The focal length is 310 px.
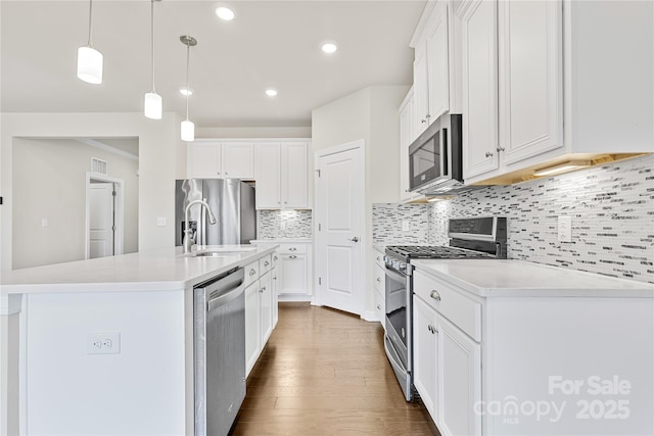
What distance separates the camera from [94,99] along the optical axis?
3.86 metres

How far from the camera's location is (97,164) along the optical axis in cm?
580

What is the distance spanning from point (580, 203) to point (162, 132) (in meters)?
4.70

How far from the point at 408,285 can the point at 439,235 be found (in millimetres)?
1406

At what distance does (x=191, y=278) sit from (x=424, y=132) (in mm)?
1846

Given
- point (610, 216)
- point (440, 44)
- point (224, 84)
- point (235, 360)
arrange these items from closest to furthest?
point (610, 216)
point (235, 360)
point (440, 44)
point (224, 84)

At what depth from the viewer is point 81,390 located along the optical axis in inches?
43.5

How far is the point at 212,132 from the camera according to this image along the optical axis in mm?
5000

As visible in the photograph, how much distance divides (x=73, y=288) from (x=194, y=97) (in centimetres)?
337

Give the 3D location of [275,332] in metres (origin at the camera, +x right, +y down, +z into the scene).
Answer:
(-0.52, 1.15, 3.11)

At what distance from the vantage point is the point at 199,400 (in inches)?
47.2

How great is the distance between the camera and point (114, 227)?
6.39m

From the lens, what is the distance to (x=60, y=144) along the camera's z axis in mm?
5086

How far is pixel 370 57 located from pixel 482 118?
178 centimetres

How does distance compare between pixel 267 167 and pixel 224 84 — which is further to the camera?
pixel 267 167

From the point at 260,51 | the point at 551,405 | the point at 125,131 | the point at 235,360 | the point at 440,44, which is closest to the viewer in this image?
the point at 551,405

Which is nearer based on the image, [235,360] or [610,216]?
[610,216]

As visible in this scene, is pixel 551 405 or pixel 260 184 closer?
pixel 551 405

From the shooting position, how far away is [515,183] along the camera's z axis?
1.81 metres

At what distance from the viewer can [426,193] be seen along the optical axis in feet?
8.50

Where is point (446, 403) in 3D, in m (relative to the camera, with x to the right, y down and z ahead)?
(0.51, 0.80, 1.32)

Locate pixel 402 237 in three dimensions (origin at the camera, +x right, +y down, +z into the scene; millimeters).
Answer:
(856, 221, 3523)

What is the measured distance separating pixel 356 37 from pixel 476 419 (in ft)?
9.09
